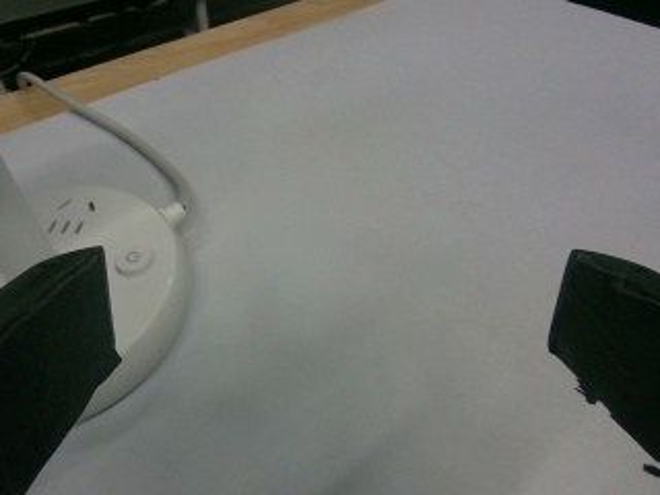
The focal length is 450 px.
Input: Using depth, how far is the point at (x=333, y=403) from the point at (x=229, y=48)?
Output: 0.329 m
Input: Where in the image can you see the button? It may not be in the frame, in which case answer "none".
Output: (x=133, y=256)
